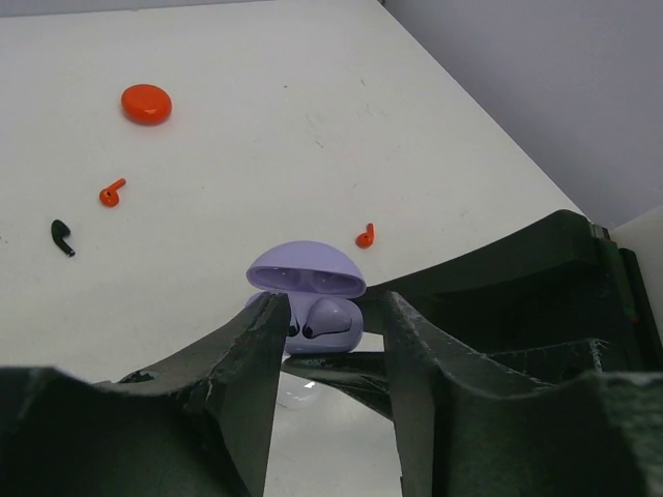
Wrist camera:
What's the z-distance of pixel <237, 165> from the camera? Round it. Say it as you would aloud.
seventeen inches
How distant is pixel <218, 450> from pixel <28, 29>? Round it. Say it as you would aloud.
twenty-three inches
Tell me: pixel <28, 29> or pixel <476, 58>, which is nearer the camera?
pixel <28, 29>
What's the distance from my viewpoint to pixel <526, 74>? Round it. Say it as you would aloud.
twenty-three inches
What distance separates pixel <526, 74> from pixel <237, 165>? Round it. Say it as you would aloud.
eighteen inches
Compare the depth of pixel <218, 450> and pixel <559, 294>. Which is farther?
pixel <559, 294>
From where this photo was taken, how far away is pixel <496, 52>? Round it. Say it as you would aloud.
twenty-four inches
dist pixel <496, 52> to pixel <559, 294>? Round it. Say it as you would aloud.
twenty-three inches
